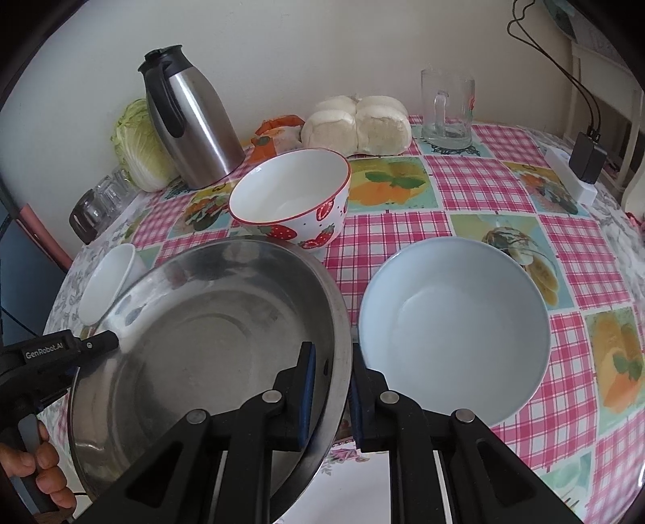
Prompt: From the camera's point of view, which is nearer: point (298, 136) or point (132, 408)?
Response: point (132, 408)

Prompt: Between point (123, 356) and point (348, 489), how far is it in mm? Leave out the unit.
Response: 221

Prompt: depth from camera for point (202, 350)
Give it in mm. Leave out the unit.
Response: 167

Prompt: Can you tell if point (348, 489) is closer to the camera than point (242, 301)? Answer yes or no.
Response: yes

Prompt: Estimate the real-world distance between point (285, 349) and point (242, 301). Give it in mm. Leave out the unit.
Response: 57

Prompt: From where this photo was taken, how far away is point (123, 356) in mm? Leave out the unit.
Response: 168

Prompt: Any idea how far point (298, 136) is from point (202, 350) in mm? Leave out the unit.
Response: 336

